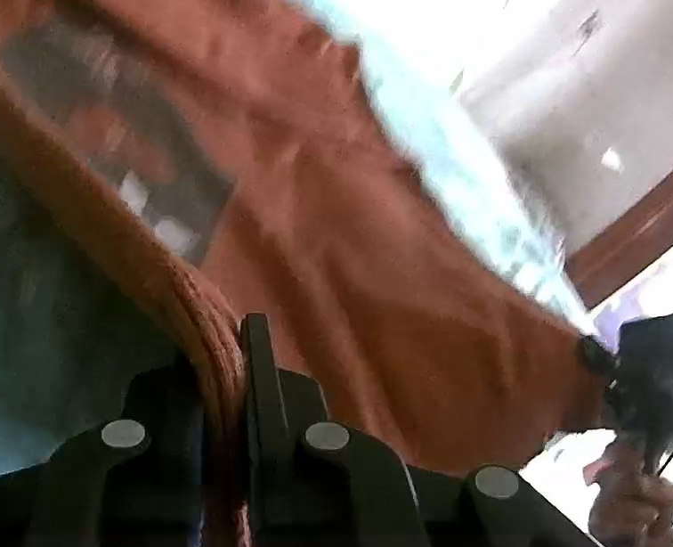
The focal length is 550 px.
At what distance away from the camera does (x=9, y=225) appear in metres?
0.18

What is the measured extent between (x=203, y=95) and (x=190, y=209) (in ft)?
0.40

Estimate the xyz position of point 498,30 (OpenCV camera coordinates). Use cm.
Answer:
(47.1, -63.5, 136.5)

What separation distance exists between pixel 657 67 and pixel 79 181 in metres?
2.09

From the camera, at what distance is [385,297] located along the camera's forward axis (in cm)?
37.1

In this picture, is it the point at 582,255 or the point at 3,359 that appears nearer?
the point at 3,359

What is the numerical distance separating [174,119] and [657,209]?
6.584 ft

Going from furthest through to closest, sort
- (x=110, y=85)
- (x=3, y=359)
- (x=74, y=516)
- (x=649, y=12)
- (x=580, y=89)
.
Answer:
(x=580, y=89), (x=649, y=12), (x=110, y=85), (x=3, y=359), (x=74, y=516)

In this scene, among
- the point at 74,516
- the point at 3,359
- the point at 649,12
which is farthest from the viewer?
the point at 649,12

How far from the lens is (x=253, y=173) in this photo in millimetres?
356

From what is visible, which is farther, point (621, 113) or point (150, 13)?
point (621, 113)

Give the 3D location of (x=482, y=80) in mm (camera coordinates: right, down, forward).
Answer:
(448, -546, 1523)

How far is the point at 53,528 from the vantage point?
0.06 meters

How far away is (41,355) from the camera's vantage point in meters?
0.17

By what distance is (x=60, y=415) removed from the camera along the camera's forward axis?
0.16 m

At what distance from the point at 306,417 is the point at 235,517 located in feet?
0.08

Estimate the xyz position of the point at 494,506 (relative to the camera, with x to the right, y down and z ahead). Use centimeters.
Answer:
(2.5, 3.5, 7.6)

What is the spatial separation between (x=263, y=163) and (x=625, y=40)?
5.878 ft

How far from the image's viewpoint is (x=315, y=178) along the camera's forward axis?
420mm

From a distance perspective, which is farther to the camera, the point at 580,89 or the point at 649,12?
the point at 580,89

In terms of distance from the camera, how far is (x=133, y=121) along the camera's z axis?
28.2cm

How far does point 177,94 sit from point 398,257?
0.652 ft

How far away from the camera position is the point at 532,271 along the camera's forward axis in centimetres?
75.1
